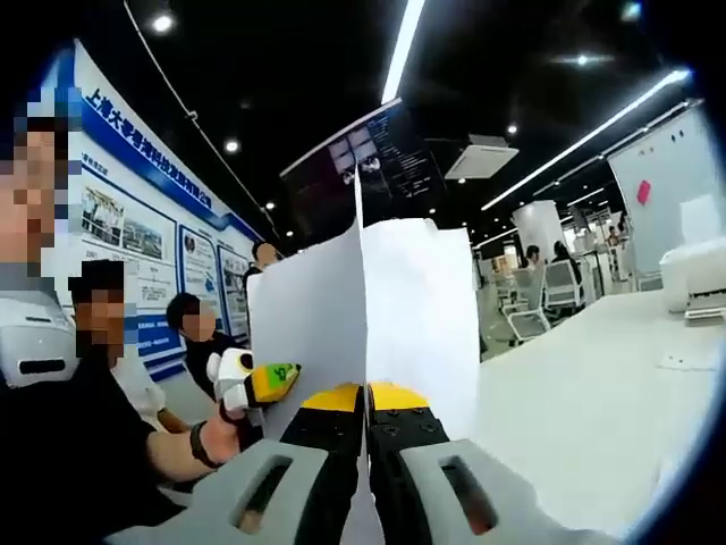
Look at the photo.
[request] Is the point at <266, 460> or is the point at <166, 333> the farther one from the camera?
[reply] The point at <166, 333>.
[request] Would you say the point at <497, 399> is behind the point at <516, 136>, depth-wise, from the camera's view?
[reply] Nope.
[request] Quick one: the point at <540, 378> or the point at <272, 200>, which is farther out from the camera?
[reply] The point at <272, 200>.
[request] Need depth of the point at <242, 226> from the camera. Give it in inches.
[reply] 125.9 inches.
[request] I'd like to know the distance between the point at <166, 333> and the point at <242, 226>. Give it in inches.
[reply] 92.8 inches.
